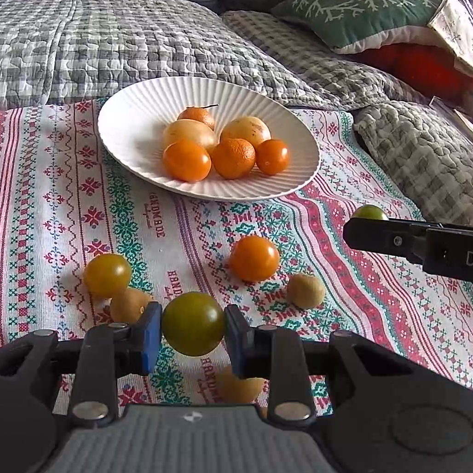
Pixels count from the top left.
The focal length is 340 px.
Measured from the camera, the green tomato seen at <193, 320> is fourteen centimetres away.
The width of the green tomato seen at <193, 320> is three centimetres.
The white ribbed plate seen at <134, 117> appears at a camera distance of thirty-three centimetres.
